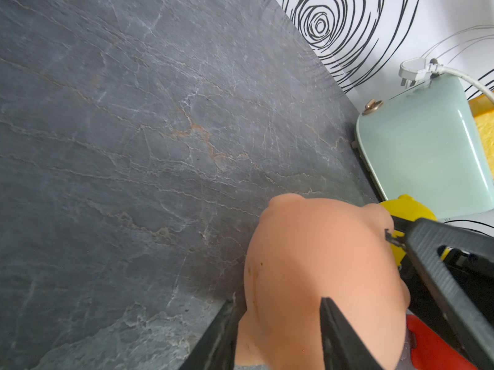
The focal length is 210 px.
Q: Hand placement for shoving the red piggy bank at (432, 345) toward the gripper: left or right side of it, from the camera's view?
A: right
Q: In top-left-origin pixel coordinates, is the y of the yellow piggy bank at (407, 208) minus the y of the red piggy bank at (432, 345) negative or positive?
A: negative
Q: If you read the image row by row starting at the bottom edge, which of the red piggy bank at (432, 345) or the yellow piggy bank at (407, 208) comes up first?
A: the red piggy bank
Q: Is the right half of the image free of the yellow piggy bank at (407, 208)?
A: no
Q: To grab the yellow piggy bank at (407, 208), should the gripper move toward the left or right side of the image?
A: right
